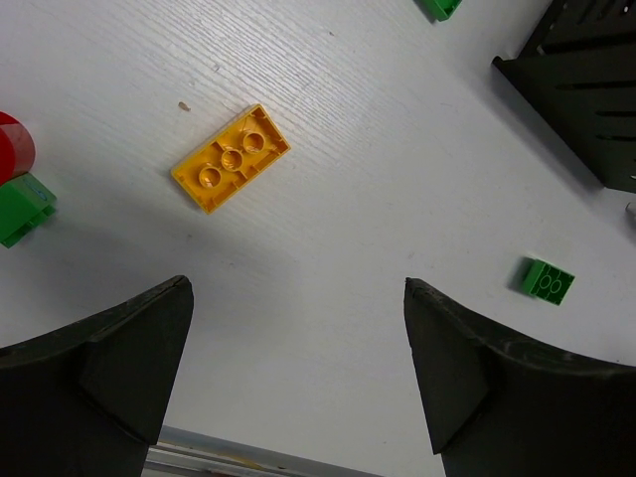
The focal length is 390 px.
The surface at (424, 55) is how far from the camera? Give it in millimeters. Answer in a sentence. The range from the camera to the surface at (424, 55) is 267 mm.
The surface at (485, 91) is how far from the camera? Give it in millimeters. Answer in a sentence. The range from the camera to the surface at (485, 91) is 292 mm.
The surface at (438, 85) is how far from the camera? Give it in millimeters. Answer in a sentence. The range from the camera to the surface at (438, 85) is 278 mm.
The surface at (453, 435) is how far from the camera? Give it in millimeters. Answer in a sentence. The range from the camera to the surface at (453, 435) is 97 mm.
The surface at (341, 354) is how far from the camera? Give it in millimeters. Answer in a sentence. The range from the camera to the surface at (341, 354) is 323 mm.
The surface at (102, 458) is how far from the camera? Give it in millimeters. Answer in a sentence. The range from the camera to the surface at (102, 458) is 88 mm.
